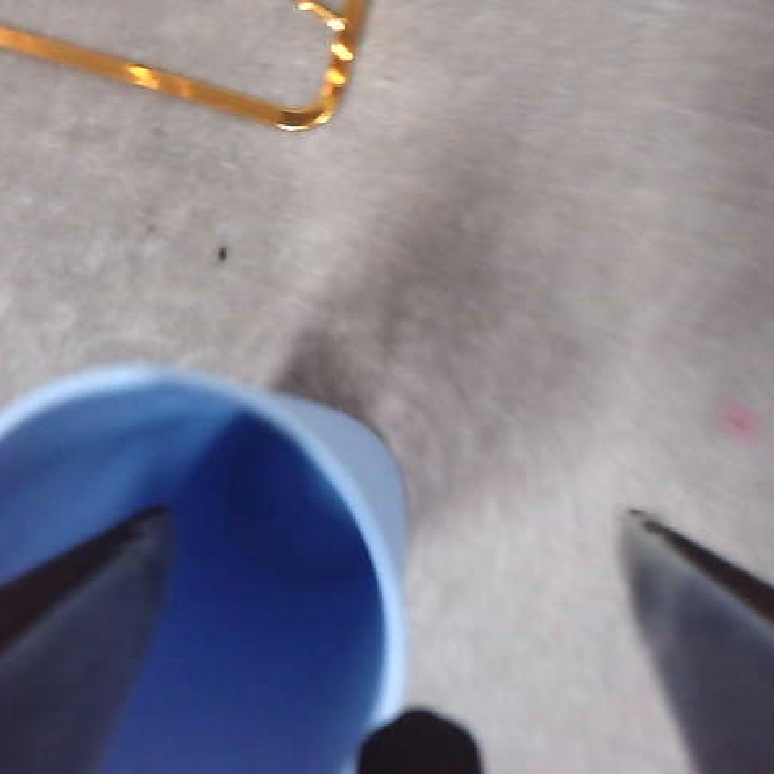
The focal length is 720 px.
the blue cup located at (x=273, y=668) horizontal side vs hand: left
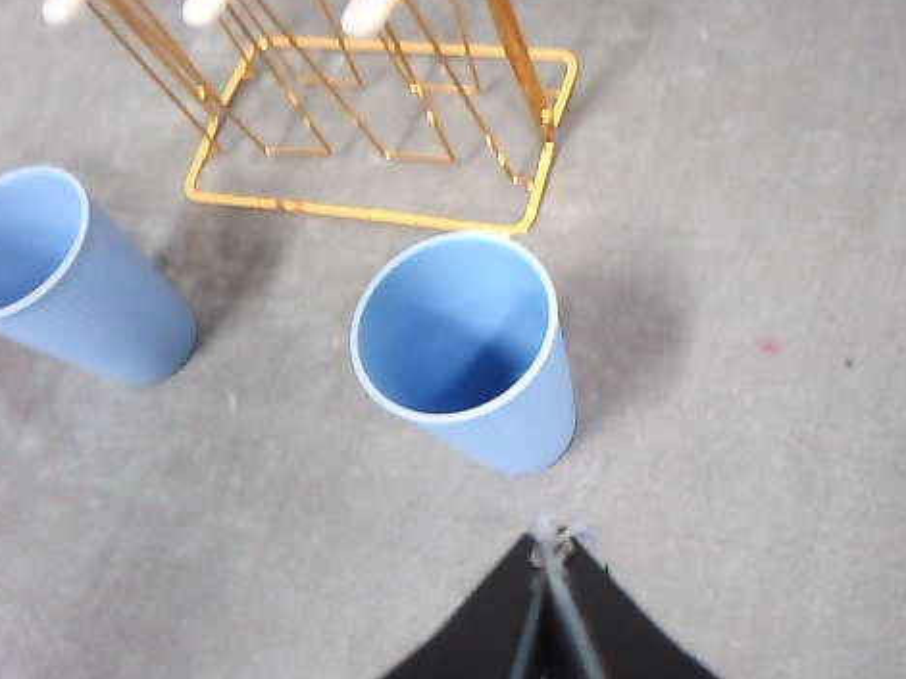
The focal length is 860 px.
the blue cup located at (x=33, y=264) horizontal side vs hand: left
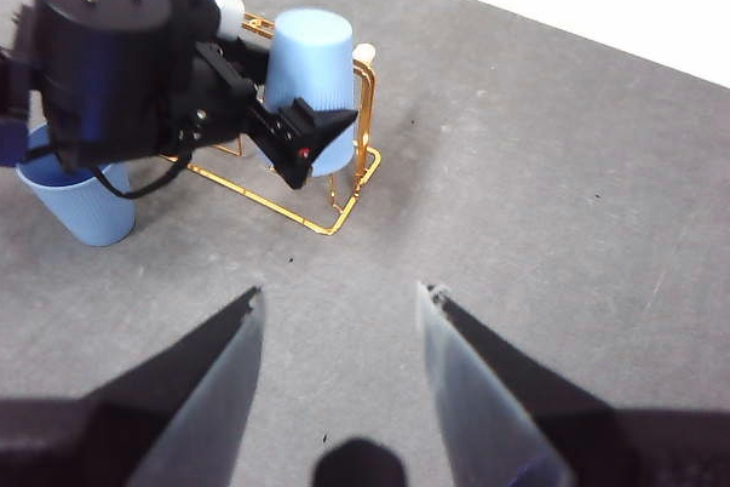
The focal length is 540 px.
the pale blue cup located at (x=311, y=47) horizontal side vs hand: left
